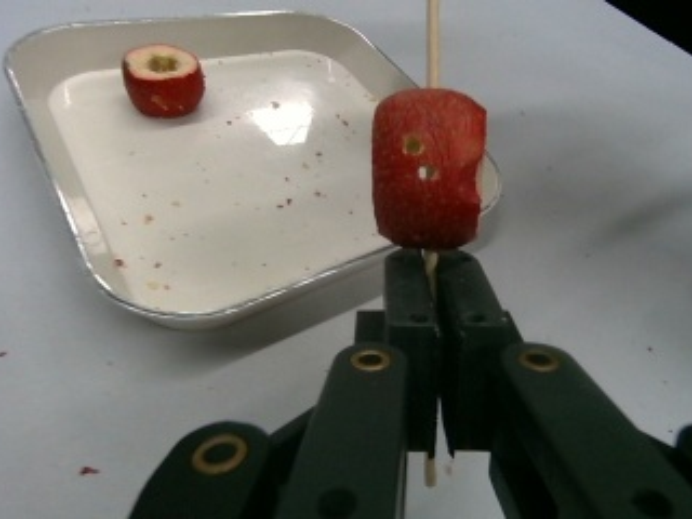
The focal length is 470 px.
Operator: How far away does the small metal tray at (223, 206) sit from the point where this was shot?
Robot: ~16.9 cm.
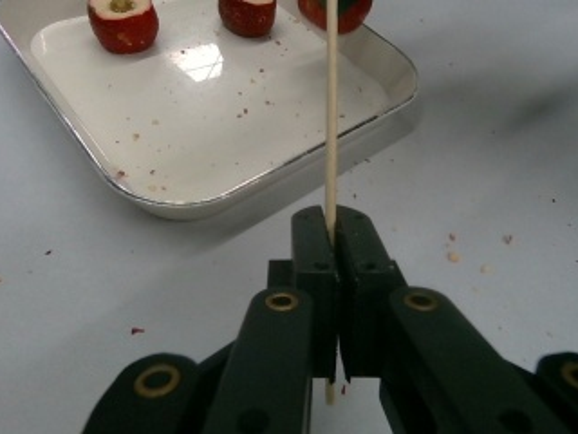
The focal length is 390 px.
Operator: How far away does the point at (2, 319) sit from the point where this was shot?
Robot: ~11.2 cm.
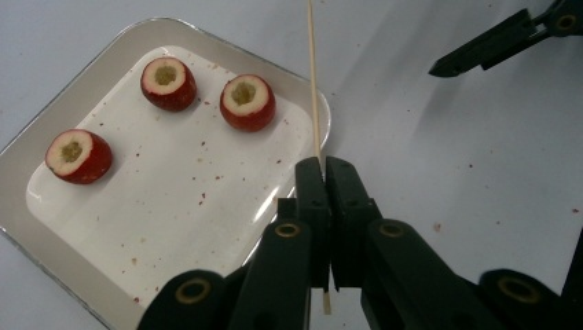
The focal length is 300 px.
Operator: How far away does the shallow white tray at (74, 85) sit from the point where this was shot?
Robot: ~17.7 cm.
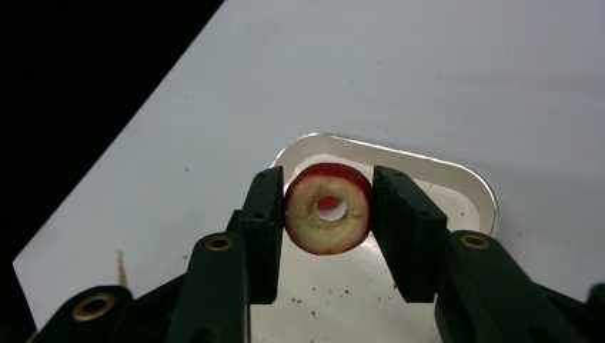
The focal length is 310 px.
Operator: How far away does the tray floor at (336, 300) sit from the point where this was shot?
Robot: ~17.6 cm.
